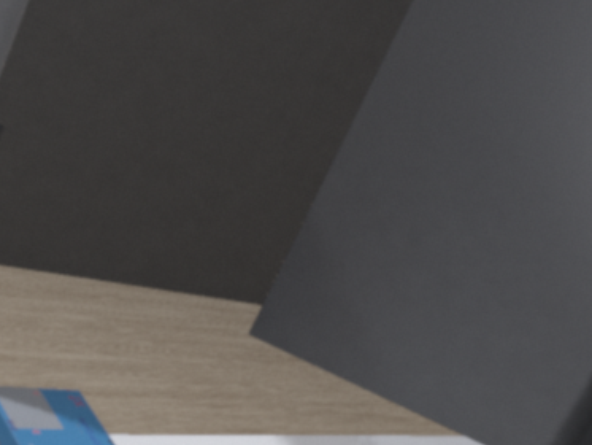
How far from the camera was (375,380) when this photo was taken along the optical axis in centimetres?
82.0

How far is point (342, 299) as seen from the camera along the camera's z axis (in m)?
0.805

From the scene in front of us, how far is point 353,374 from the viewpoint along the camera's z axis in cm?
82.0

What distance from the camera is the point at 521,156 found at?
76.5 centimetres

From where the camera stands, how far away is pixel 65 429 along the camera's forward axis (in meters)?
0.640

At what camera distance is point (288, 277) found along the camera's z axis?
80.4 centimetres
